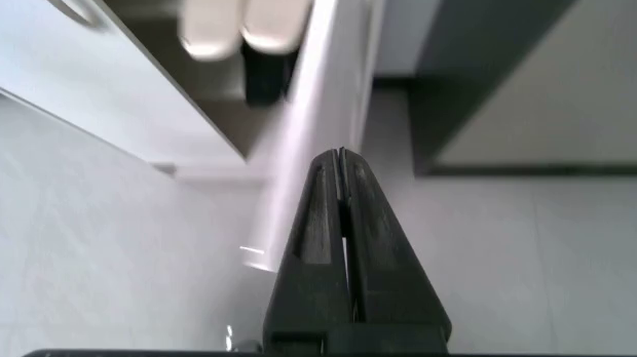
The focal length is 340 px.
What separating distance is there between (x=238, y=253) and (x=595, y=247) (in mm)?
1022

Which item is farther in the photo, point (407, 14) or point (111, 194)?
point (111, 194)

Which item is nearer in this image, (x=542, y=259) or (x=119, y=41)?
(x=119, y=41)

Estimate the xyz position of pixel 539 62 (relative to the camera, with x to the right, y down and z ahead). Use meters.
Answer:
(0.265, -0.140, 0.401)

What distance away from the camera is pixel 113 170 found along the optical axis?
1079 millimetres

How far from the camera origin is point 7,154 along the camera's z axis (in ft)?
3.67

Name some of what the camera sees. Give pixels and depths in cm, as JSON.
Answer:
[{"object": "white slippers", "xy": [239, 18], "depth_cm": 41.0}, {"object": "black slippers", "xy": [265, 86], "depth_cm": 64.8}]

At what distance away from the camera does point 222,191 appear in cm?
104.4

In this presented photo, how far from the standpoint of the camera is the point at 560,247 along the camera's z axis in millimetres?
946

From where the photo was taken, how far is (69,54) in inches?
15.99

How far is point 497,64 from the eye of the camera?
1.492 ft

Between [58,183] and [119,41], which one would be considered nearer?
[119,41]

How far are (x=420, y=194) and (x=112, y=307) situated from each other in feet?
3.26

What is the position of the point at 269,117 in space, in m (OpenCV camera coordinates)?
(-0.133, -0.165, 0.901)

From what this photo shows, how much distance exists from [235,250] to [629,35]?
0.95 metres

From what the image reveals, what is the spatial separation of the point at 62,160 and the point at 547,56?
1.33m

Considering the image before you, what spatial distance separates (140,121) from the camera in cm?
60.8

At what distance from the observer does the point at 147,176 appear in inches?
42.00
